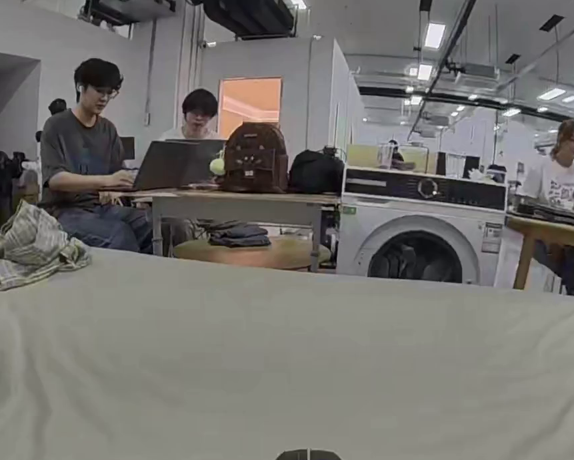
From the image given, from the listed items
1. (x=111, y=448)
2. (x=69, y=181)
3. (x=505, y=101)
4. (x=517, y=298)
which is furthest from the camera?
(x=505, y=101)

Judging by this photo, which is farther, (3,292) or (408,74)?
(408,74)

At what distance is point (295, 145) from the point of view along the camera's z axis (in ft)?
20.558

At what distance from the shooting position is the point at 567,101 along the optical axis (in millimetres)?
6343

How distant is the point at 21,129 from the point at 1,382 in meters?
5.228

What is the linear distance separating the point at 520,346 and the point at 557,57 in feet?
28.471

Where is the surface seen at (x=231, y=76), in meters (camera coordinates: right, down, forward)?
(-0.960, -2.665, 6.248)

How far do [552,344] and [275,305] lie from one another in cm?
51.6

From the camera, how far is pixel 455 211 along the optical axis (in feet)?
3.988

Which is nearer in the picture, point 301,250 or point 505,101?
point 301,250

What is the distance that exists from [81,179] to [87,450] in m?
1.490

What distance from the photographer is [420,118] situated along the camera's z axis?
7.368m

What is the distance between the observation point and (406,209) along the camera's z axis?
1.257 m

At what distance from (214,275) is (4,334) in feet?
1.648

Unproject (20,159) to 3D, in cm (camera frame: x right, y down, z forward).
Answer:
(-310.6, -92.7, 373.9)

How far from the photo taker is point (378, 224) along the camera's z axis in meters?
1.292

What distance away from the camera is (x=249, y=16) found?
5.218 m

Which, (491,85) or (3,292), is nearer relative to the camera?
(3,292)

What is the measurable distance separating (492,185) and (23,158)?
4.643 meters

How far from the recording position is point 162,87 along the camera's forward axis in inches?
231.28

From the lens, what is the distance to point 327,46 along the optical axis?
596.3 centimetres

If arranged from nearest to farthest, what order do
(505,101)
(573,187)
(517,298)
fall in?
(517,298)
(573,187)
(505,101)

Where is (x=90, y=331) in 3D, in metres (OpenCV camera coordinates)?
(-0.315, 0.151, 0.538)
